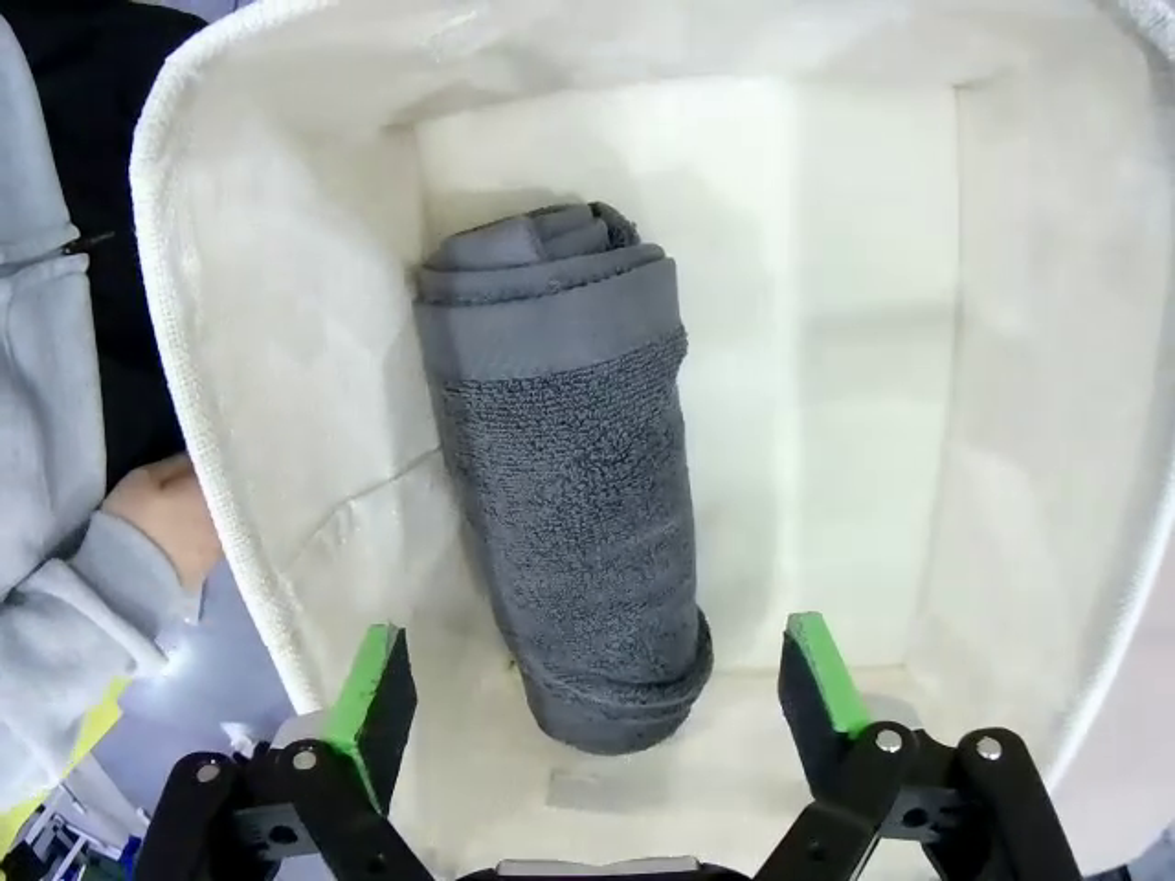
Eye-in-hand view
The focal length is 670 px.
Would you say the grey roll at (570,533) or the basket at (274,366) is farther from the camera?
grey roll
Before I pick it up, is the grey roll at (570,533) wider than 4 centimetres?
yes
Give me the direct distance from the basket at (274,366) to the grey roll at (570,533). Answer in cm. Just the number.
10
